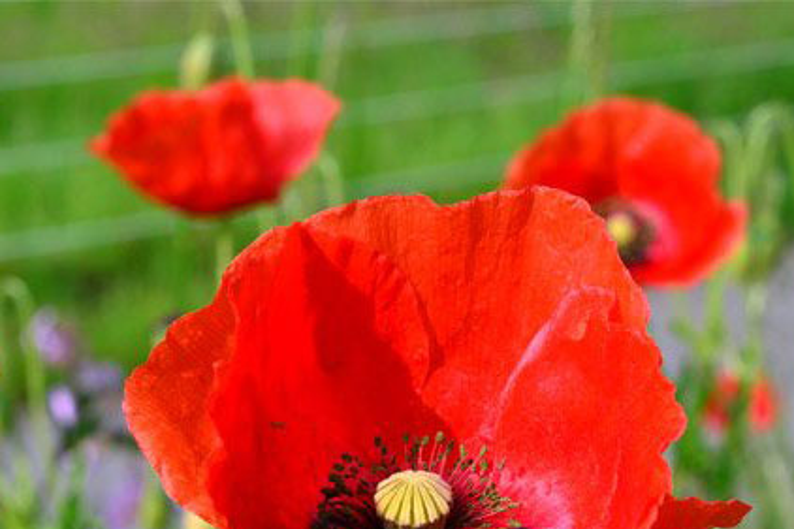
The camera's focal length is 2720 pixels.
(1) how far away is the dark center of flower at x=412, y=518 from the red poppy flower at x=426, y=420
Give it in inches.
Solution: 1.0 inches
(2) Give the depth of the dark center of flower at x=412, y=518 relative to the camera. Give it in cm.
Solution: 33.5 centimetres
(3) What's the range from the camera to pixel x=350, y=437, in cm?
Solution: 35.6 centimetres
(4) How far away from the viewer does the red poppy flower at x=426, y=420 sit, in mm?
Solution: 358 millimetres
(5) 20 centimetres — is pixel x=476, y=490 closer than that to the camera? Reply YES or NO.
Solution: NO
